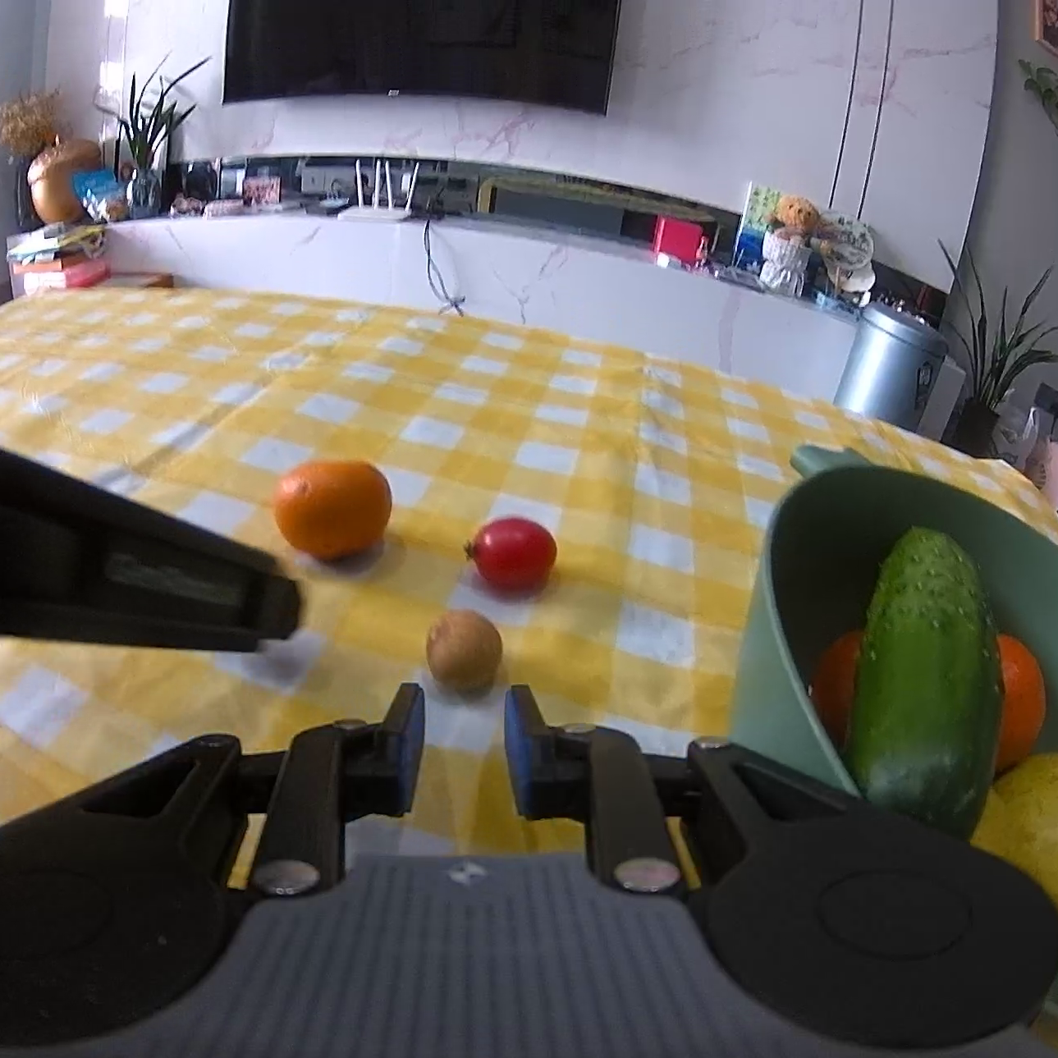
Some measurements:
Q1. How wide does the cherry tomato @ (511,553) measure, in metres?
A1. 0.030 metres.

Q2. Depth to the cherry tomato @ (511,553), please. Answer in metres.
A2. 0.224 metres.

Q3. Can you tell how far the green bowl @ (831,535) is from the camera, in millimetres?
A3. 170 millimetres.

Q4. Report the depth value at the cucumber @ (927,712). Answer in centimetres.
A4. 8.3 centimetres.

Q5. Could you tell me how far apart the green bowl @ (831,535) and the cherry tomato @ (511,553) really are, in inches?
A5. 4.4 inches.

